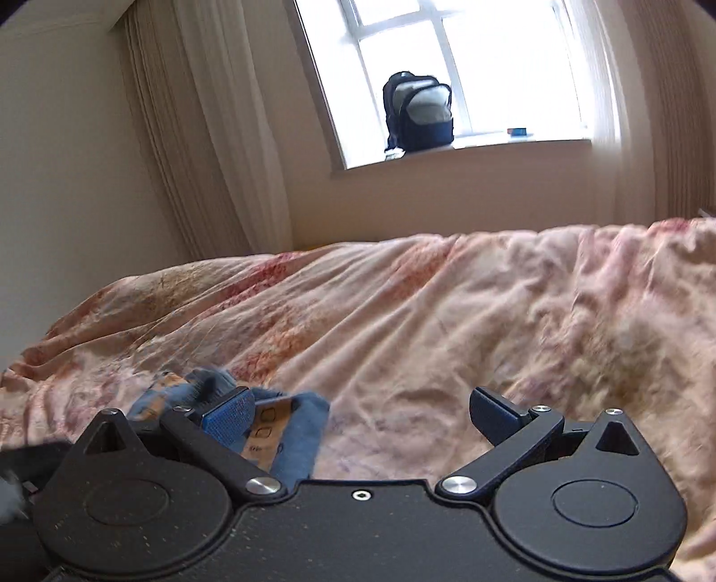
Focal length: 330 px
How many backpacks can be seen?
There is one backpack.
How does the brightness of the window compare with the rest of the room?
Window overexposed, room dimmer
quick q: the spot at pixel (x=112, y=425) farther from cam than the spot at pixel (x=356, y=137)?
no
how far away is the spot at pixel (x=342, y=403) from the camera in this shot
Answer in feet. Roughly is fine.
1 foot.
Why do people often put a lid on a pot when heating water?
To keep heat in so it boils faster
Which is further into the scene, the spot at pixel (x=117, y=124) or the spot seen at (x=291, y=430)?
the spot at pixel (x=117, y=124)
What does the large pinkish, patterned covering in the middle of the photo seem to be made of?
It seems to be made of soft fabric.
